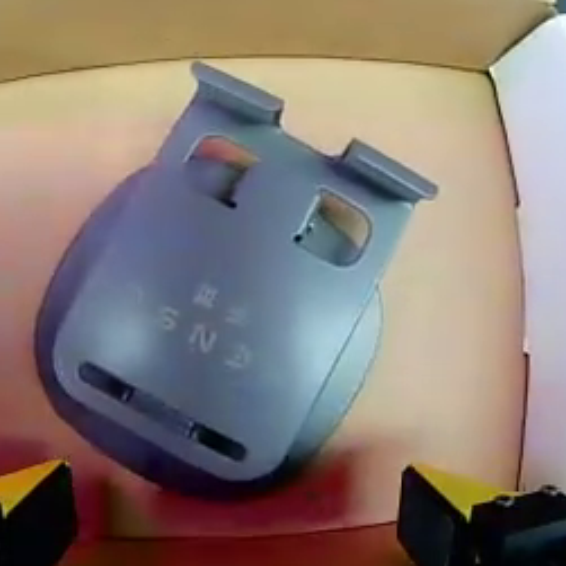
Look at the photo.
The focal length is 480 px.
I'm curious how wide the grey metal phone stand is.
8 centimetres.
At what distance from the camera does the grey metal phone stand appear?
10 centimetres.
